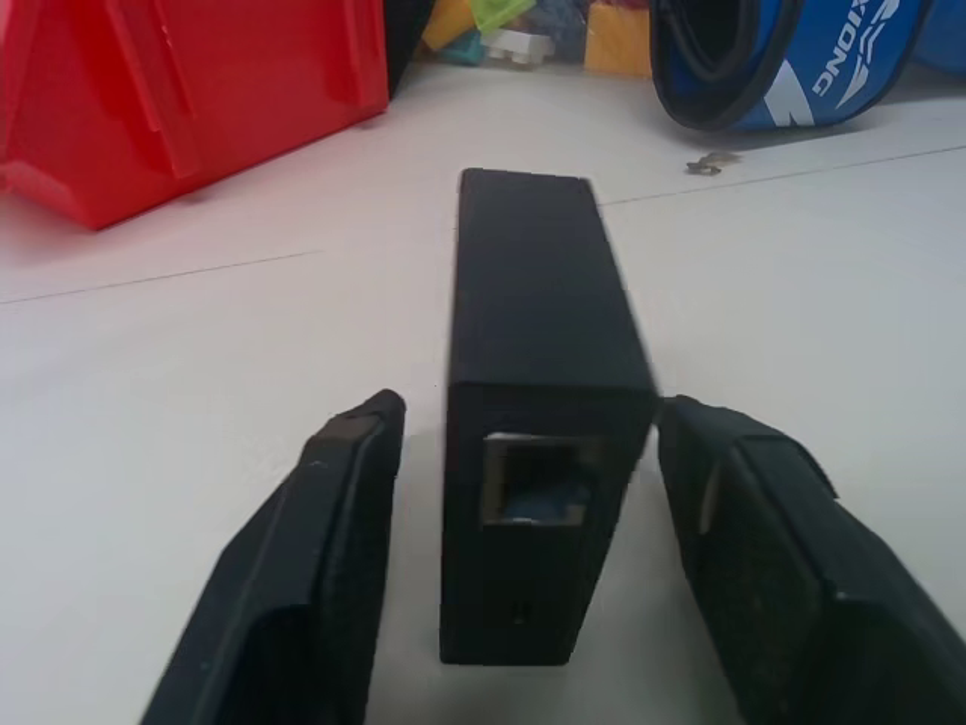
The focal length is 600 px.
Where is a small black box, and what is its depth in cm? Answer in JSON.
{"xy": [551, 393], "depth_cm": 6.0}
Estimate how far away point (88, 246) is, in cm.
21.2
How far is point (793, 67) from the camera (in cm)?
22.1
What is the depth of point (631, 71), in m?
0.338
